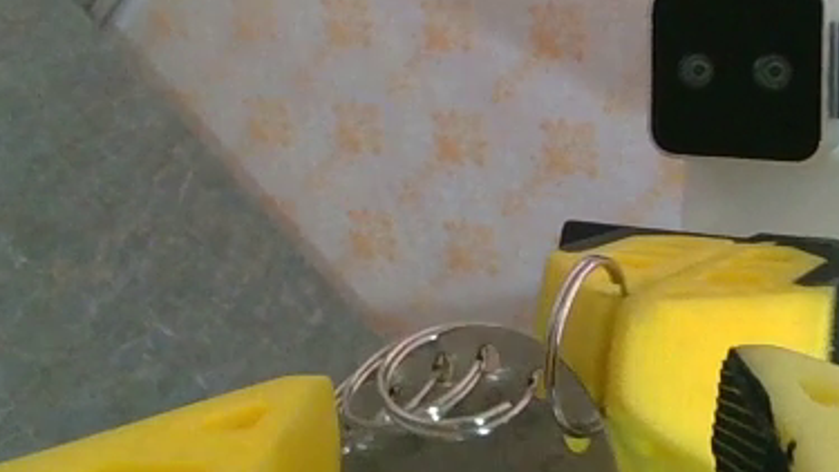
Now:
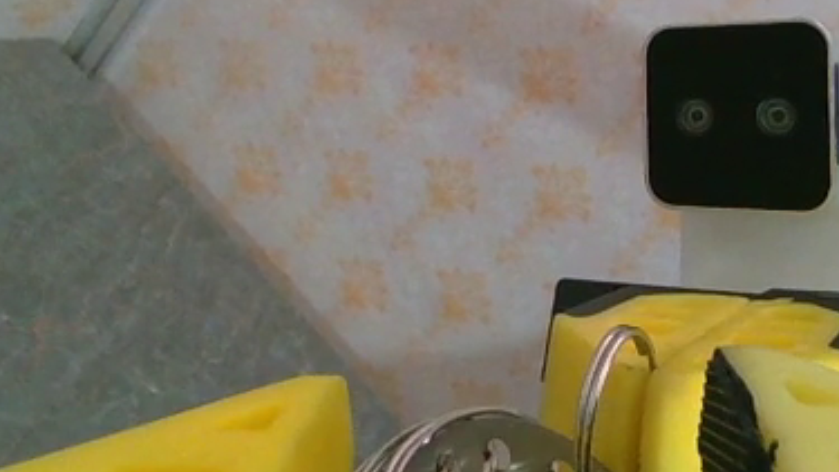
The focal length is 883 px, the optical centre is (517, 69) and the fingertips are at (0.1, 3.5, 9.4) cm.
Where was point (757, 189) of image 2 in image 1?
[753, 140]
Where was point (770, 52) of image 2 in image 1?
[769, 10]
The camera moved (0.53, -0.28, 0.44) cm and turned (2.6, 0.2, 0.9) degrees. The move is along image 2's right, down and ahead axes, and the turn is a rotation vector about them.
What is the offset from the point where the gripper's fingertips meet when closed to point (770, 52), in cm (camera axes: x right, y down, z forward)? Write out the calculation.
In image 1: (769, 10)
Lens distortion: small
Without the rotation = (769, 10) rotated by (-2.6, -0.2, -0.9) degrees = (765, 46)
Disparity in y = 46 − 52 = -6 px, too small to triangulate
Estimated depth ≈ 19.1 cm
Right of the camera = (x − centre x) × depth ÷ focal length = (770 − 517) × 19.1 ÷ 883 = 5.5 cm
Down from the camera = (y − centre y) × depth ÷ focal length = (52 − 69) × 19.1 ÷ 883 = -0.4 cm
Offset = (right, down, depth) − fingertips = (5.5, -0.4, 19.1) − (0.1, 3.5, 9.4) = (5.4, -3.9, 9.7) cm
Is that point where the fingertips would close? no
